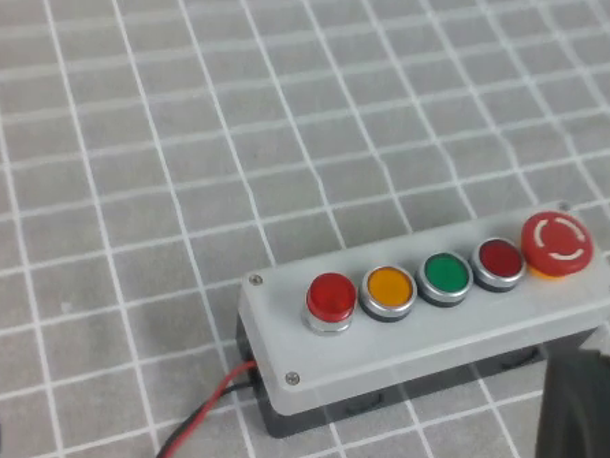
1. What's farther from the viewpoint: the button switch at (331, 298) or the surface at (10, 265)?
the surface at (10, 265)
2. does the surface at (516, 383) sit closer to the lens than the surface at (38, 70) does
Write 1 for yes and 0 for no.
1
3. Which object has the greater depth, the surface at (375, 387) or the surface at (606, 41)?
the surface at (606, 41)
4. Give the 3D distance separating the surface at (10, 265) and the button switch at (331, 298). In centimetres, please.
21.8 centimeters
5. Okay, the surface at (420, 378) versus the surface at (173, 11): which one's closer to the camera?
the surface at (420, 378)
